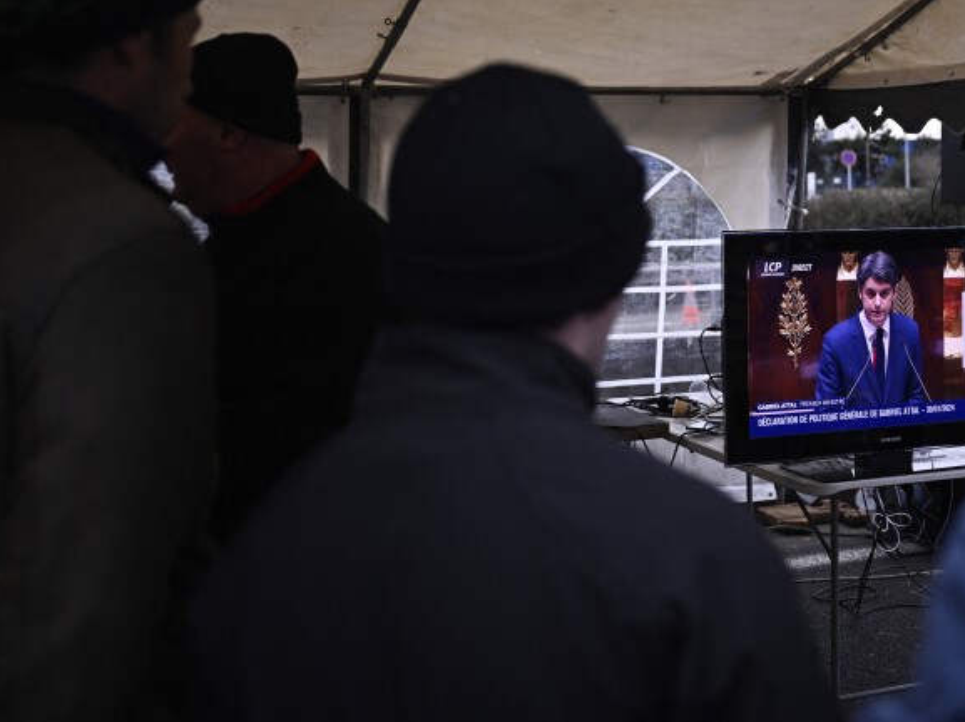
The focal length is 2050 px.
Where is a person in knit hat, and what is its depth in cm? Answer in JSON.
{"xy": [271, 264], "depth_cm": 407.6}
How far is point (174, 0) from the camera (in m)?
3.41
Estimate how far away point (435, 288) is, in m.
3.00
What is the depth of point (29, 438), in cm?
320.6
